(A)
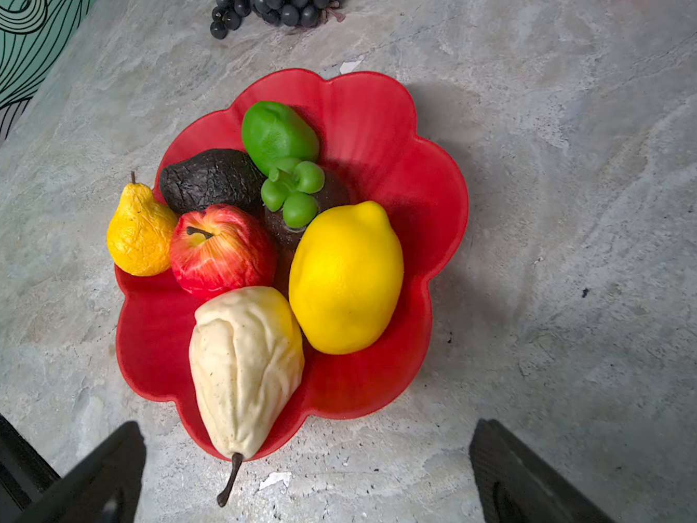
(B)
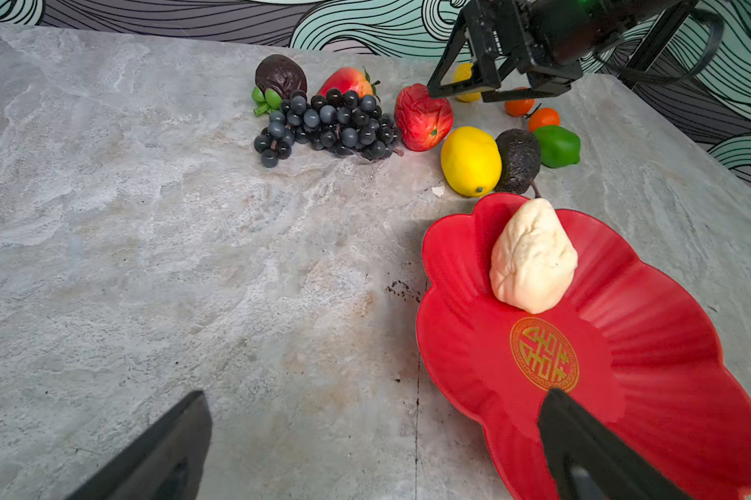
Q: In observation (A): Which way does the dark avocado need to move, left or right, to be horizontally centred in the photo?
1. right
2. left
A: 1
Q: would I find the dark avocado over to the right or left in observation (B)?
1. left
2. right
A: 2
